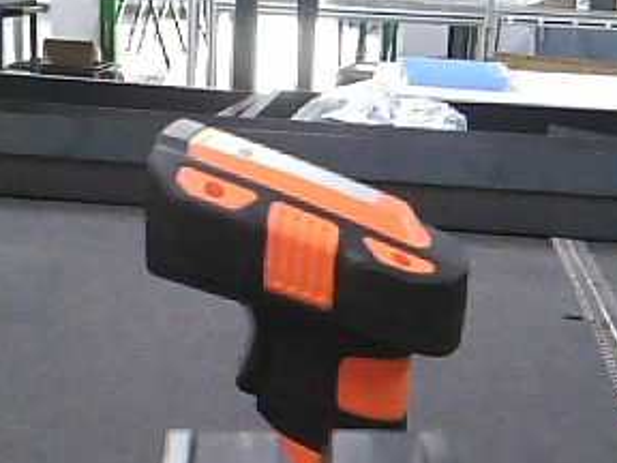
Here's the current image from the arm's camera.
### What's the distance to the point at (170, 241) from the camera position?
29.7 cm

### How far away does the scanner gun @ (309, 260) sit from the point where this was shot?
29.4 cm

### what is the distance from camera to the point at (41, 386) minus the distance to the point at (337, 442)
46.3 cm

### How far away from the viewer does the point at (185, 352) sit?
63.0 cm

### please estimate depth for the point at (28, 174)
97.1 cm

### Estimate how far from the lens the point at (585, 166) is.
91.1 cm

